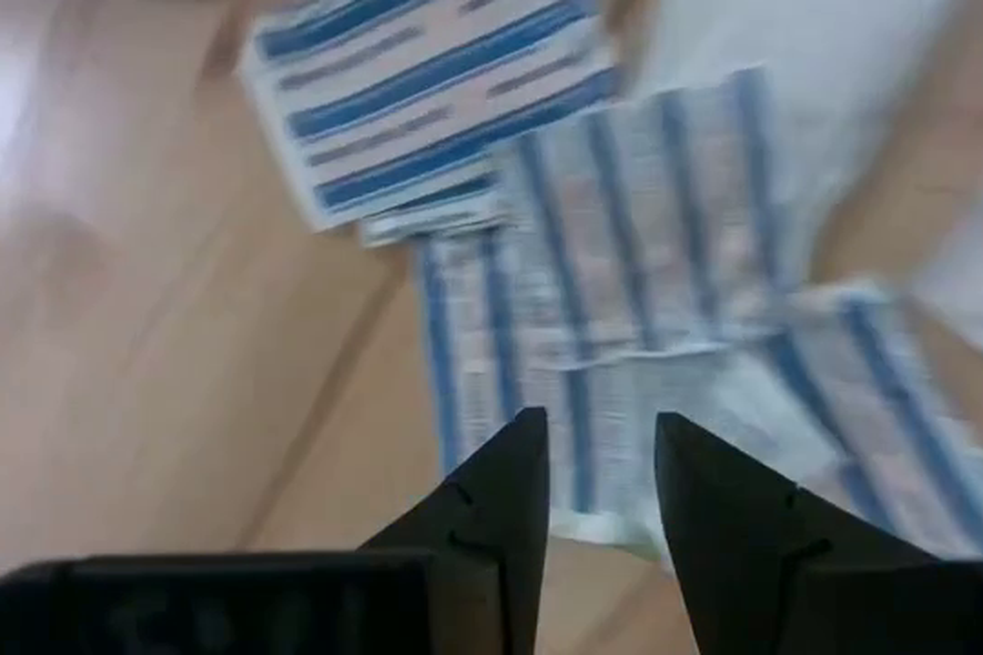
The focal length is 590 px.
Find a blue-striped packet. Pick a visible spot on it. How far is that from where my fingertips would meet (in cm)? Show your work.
Where the fingertips would meet: pixel (604, 436), depth ≈ 11.0 cm
Blue-striped packet: pixel (636, 184), depth ≈ 13.9 cm
Forward = object depth - fingertip depth = 13.9 - 11.0 = 2.9 cm
Right of the fingertips ≈ 1.0 cm
Down from the fingertips ≈ -5.4 cm
Total distance = √(forward² + right² + down²) = √(2.9² + 1.0² + (-5.4)²) = 6.2 cm
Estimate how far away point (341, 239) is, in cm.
16.0
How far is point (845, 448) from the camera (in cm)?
14.4
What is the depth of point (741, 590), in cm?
7.0
